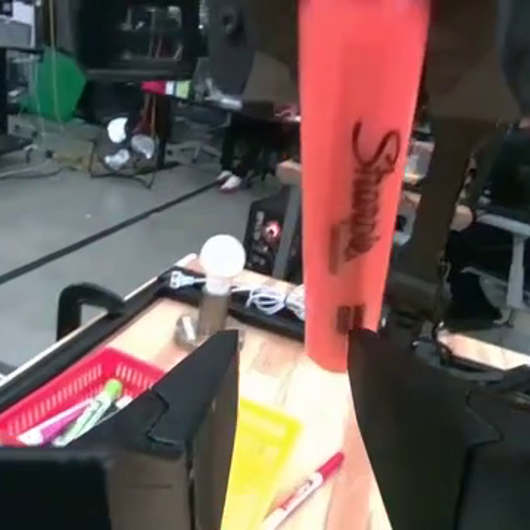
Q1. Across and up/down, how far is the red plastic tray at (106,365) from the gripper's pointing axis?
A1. 17.0 cm to the left, 21.6 cm down.

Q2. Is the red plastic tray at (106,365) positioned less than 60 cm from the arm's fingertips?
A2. Yep.

